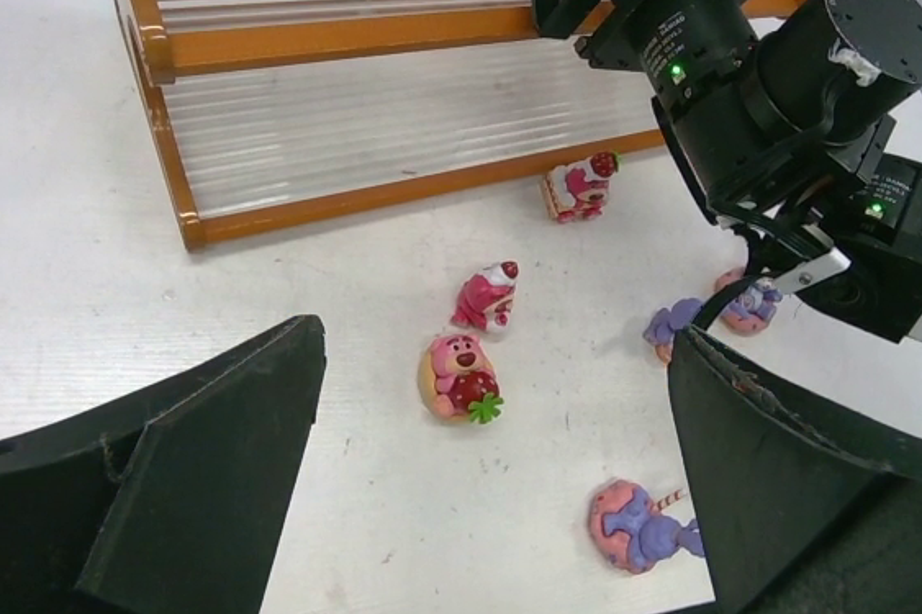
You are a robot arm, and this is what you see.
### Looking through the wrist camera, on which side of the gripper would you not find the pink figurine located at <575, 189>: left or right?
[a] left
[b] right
[a] left

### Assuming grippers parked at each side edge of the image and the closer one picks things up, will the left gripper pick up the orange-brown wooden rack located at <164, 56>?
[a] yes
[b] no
[a] yes

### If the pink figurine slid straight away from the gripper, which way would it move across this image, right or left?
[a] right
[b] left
[a] right

